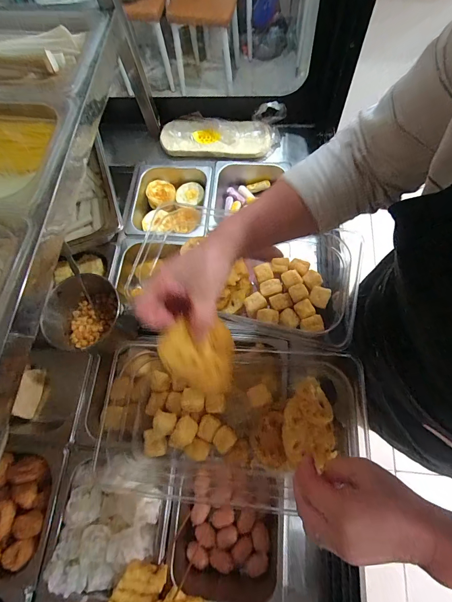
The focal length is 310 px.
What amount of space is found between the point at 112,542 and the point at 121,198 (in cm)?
61.3

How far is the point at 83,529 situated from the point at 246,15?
2.170 m

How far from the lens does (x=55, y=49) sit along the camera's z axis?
0.435m

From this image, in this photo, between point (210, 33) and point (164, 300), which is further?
point (210, 33)

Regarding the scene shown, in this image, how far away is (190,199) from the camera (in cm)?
64.2

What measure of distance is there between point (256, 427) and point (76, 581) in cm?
29.3

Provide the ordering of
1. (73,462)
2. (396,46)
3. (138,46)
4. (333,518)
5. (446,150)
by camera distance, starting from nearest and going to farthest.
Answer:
(446,150), (333,518), (73,462), (396,46), (138,46)

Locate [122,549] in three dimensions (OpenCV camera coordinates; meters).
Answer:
(-0.129, 0.310, 0.428)

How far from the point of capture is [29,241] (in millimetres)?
329

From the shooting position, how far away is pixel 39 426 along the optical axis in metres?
0.564

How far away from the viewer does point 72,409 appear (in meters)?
0.605

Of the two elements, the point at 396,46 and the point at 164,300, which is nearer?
the point at 164,300

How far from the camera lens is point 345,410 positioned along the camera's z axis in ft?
1.479

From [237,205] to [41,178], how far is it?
0.384 m

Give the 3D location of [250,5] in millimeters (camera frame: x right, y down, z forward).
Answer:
(132, -1539, 1496)

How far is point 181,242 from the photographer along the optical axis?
577 millimetres

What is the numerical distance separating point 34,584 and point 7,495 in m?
0.116

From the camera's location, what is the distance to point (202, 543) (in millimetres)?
481

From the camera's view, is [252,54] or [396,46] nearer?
[396,46]

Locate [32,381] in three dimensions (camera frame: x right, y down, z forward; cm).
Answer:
(-34.1, 13.9, 57.9)

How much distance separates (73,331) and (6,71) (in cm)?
40.4

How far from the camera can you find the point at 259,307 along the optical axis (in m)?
0.498

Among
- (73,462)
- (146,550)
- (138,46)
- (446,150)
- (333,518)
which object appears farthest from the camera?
(138,46)
